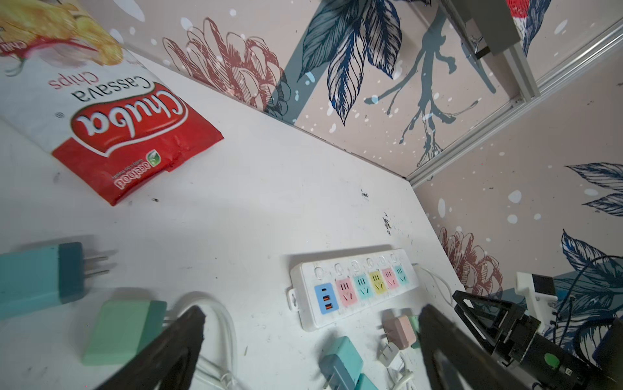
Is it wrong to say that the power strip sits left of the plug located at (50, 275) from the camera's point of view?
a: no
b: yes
b
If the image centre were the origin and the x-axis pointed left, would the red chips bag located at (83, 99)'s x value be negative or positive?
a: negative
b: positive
b
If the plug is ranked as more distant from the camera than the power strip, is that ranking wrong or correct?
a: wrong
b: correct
a
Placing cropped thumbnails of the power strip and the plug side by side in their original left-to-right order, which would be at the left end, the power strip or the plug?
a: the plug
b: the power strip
a
